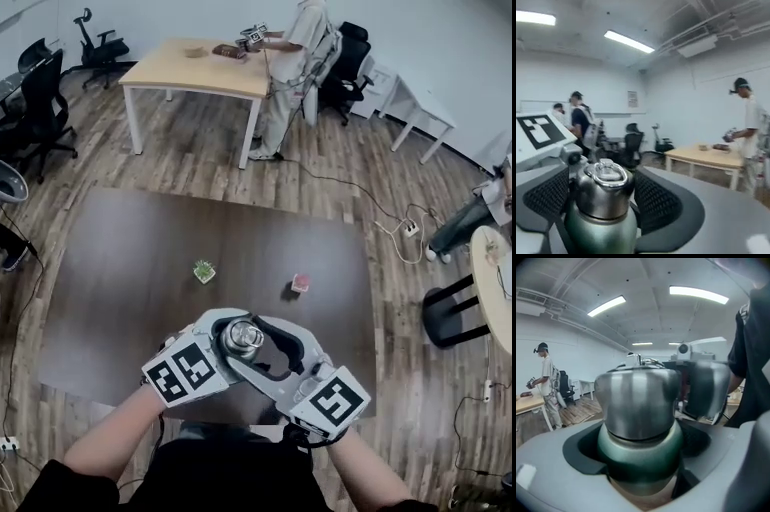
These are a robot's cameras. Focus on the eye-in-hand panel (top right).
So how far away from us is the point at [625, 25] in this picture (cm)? 218.6 centimetres
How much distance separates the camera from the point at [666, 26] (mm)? 2446 millimetres
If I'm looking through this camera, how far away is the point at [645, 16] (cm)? 202.9 centimetres
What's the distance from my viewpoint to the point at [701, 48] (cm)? 256.7 centimetres
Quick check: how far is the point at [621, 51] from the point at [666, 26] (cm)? 150.8 centimetres
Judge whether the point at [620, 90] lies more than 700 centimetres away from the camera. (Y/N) N
